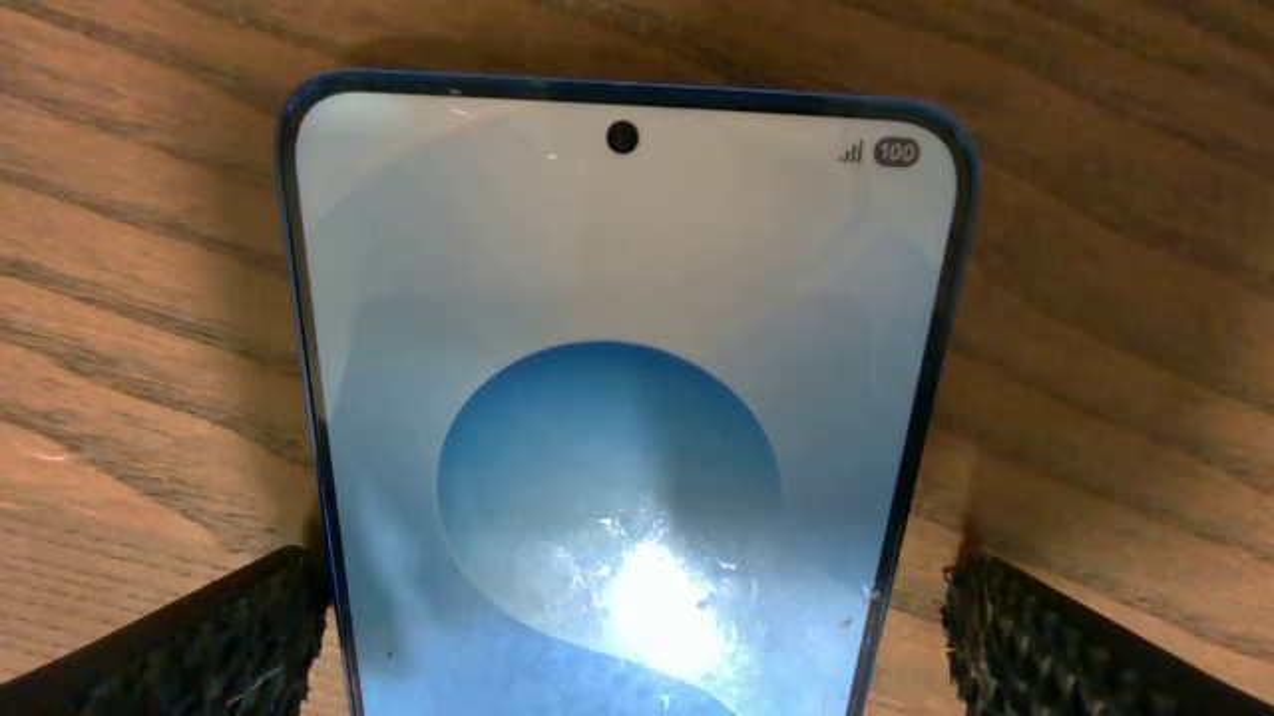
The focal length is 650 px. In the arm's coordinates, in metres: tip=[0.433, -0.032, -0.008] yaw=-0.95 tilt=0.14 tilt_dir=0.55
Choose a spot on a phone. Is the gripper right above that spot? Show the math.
Phone: at (626, 271)
Spot straight below the gripper: (635, 587)
Error right in the image ≈ -0.002 m
Error up in the image ≈ 0.048 m
Image right, in the arm's axes = (cos(yaw), sin(yaw)) = (cos(-0.95), sin(-0.95)) = (0.582, -0.813)
Image up, in the arm's axes = (-sin(yaw), cos(yaw)) = (0.813, 0.582)
Move = error right × image right + error up × image up = -0.002 × (0.582, -0.813) + 0.048 × (0.813, 0.582) = (0.038, 0.030) m
Goal = tip + move = (0.433, -0.032) + (0.038, 0.030) = (0.471, -0.002) m
Distance to move = √(0.038² + 0.030²) = 0.048 m
Lined up (within 0.02 m)? 0.048 ≥ 0.02, so no
